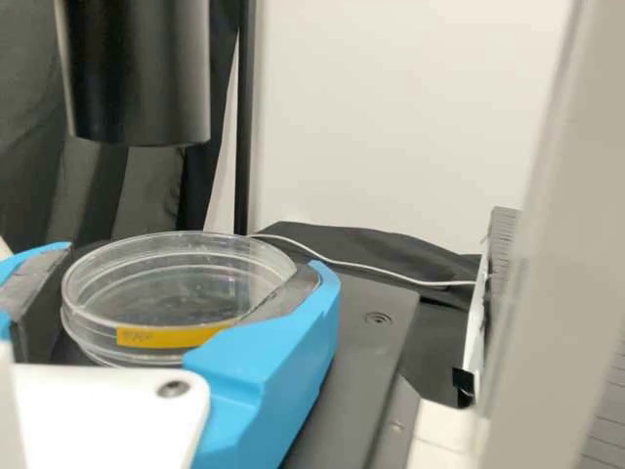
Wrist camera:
Please determine how far apart the point at (380, 123) and the point at (427, 122) are. I need it in centimetres. Just the number.
6.8
Please report the distance between the lens and the point at (442, 124). I need it in centimetres. Just the number.
61.9
Depth of the point at (380, 123) from the viewer in centimetres? Just the number.
65.1
distance camera the point at (431, 133)
I need it in centimetres. Just the number.
62.9
Could you estimate how far the point at (353, 152) is from the camera in centimetres? Just the number.
68.7
